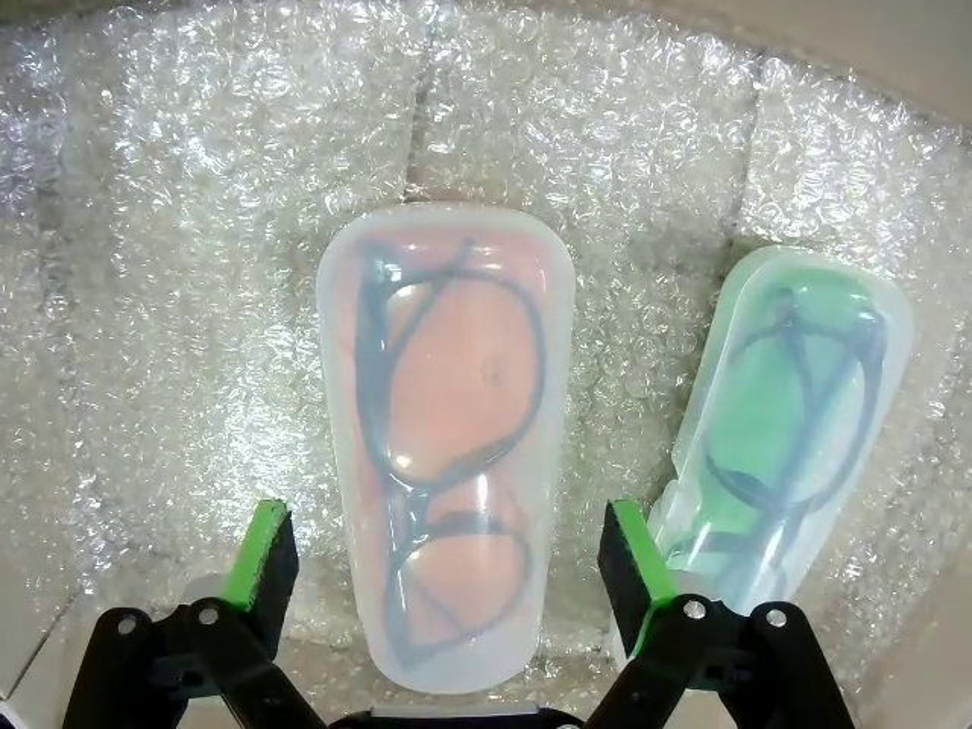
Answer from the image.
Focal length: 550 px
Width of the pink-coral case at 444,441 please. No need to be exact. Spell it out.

sixty-eight millimetres

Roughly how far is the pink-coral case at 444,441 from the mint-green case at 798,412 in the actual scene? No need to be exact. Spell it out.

one hundred two millimetres

